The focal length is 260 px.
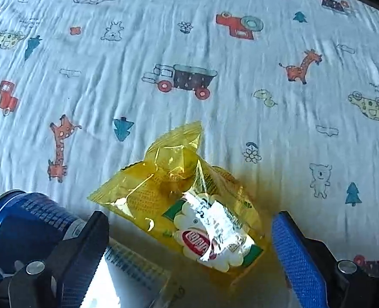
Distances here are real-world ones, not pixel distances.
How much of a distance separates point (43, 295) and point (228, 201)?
0.302 ft

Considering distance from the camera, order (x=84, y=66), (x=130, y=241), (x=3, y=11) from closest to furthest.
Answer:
(x=130, y=241) < (x=84, y=66) < (x=3, y=11)

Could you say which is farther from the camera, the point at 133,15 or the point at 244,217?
the point at 133,15

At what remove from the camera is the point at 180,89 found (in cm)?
19.8

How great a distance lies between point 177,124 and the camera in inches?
7.42

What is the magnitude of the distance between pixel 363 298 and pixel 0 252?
0.157 m

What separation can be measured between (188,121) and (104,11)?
149 millimetres

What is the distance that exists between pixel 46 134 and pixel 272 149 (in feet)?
0.564

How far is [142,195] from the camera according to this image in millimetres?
134

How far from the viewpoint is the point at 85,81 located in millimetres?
200

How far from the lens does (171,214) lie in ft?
0.429

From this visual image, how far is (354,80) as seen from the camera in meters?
0.206

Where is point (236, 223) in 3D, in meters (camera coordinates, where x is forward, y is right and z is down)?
(0.118, 0.021, 0.032)

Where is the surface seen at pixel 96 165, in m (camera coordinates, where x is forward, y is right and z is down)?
(0.179, -0.065, 0.008)

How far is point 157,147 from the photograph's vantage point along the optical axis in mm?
138

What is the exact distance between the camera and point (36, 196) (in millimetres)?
129

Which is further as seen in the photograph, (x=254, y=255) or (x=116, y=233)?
(x=116, y=233)
